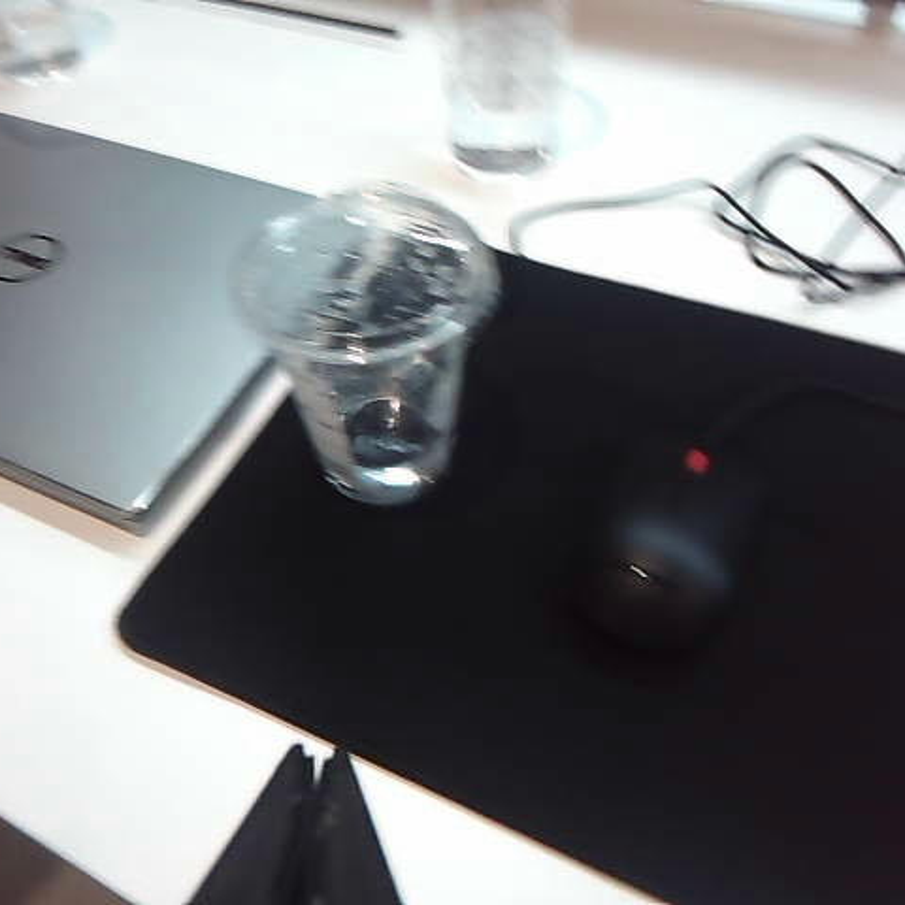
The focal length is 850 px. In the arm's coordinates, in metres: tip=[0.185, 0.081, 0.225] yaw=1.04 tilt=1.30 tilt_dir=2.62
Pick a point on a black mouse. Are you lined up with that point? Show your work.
Black mouse: at (664, 555)
Going straight down, the gripper lands: below the picture
Gap right in the picture ≈ 0.099 m
Gap up in the picture ≈ 0.155 m
Picture right, in the arm's axes = (cos(yaw), sin(yaw)) = (cos(1.04), sin(1.04)) = (0.506, 0.862)
Picture up, in the arm's axes = (-sin(yaw), cos(yaw)) = (-0.862, 0.506)
Move = gap right · picture right + gap up · picture up = 0.099 · (0.506, 0.862) + 0.155 · (-0.862, 0.506) = (-0.084, 0.164) m
New position = tip + move = (0.185, 0.081) + (-0.084, 0.164) = (0.101, 0.245) m
Distance to move = √((-0.084)² + 0.164²) = 0.184 m
Lined up (within 0.02 m)? 0.184 ≥ 0.02, so no
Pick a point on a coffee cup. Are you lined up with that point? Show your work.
Coffee cup: at (362, 342)
Going straight down, the gripper lands: below the picture
Gap right in the picture ≈ -0.012 m
Gap up in the picture ≈ 0.188 m
Picture right, in the arm's axes = (cos(yaw), sin(yaw)) = (cos(1.04), sin(1.04)) = (0.506, 0.862)
Picture up, in the arm's axes = (-sin(yaw), cos(yaw)) = (-0.862, 0.506)
Move = gap right · picture right + gap up · picture up = -0.012 · (0.506, 0.862) + 0.188 · (-0.862, 0.506) = (-0.168, 0.085) m
New position = tip + move = (0.185, 0.081) + (-0.168, 0.085) = (0.017, 0.166) m
Distance to move = √((-0.168)² + 0.085²) = 0.188 m
Lined up (within 0.02 m)? 0.188 ≥ 0.02, so no
